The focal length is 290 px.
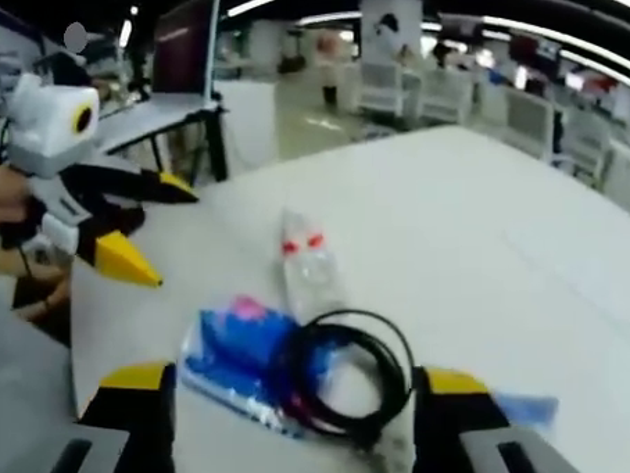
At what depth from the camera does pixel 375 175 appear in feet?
1.844

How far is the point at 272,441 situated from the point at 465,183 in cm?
56.4

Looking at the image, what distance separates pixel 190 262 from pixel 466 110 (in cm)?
295.3

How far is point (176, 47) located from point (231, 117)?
4.529 ft

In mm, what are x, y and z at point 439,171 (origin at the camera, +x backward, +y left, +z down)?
(-588, -271, -140)

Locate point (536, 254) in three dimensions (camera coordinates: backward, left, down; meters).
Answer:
(-0.362, -0.346, 0.027)

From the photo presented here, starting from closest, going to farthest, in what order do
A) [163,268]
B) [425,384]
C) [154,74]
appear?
[425,384], [163,268], [154,74]

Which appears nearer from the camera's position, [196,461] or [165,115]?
[196,461]

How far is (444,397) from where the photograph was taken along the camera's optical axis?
0.258ft

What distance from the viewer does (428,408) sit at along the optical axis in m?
0.079

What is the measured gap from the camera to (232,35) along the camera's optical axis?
14.254 feet

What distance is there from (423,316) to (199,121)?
49.3 cm

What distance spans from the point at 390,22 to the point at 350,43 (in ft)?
6.602

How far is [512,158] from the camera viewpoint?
70.6 centimetres

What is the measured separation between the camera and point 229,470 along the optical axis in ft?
0.526

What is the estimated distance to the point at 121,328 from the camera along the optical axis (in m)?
0.261

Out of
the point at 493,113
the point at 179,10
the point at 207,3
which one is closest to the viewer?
the point at 207,3

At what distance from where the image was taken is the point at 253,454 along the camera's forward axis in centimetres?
17.4

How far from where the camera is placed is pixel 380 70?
2.536m

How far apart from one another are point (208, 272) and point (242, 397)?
17.2 centimetres

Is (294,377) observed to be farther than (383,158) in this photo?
No

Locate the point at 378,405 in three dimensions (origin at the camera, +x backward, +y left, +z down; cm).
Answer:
(-20.9, -5.4, 13.8)
